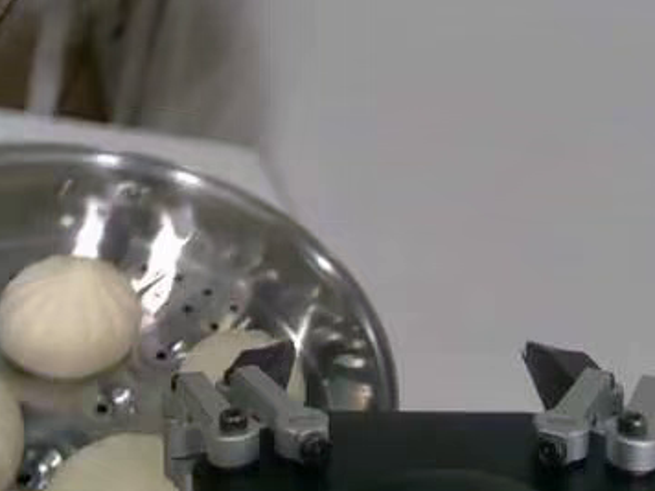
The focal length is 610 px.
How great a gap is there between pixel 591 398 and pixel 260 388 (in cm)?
9.1

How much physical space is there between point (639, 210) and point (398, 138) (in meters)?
0.311

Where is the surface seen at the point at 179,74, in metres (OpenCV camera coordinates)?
(-0.330, -0.386, 1.390)

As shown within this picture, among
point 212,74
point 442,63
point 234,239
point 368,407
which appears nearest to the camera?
point 368,407

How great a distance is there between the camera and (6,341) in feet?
1.151

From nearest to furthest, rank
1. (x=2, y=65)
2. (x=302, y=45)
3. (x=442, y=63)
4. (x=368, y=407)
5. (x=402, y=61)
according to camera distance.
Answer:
(x=368, y=407) → (x=442, y=63) → (x=402, y=61) → (x=302, y=45) → (x=2, y=65)

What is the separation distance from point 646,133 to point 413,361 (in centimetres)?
31.9

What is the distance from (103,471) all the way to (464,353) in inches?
13.58

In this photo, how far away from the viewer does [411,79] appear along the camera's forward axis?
65.3 centimetres

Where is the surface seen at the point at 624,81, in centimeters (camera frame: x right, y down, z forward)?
(21.7, -11.9, 42.1)

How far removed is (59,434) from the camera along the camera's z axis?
333 millimetres

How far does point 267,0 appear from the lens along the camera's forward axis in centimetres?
101.4

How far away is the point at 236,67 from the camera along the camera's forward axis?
110.9 centimetres

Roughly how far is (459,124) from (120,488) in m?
0.432

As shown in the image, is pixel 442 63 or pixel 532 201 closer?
pixel 532 201

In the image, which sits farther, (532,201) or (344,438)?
(532,201)

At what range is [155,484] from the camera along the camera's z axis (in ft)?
0.911

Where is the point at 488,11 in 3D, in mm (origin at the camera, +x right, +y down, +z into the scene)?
(152, -221, 555)

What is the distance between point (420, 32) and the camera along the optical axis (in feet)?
2.110

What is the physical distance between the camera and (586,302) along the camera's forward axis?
0.436 m

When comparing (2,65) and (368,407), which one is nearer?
(368,407)

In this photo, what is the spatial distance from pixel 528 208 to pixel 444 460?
379 millimetres

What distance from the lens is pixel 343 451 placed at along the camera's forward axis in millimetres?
153
